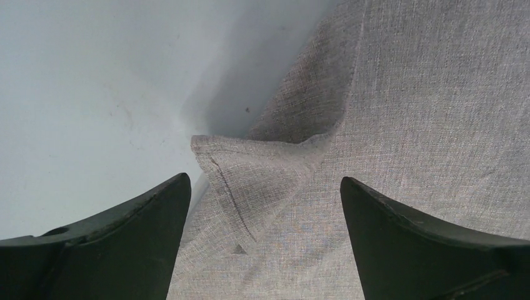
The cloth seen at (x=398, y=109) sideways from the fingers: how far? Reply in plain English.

Close to 7.9 centimeters to the right.

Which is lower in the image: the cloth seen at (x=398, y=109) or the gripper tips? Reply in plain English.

In the image, the gripper tips appear lower than the cloth seen at (x=398, y=109).

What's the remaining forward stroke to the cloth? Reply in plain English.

3.7 centimeters or so.

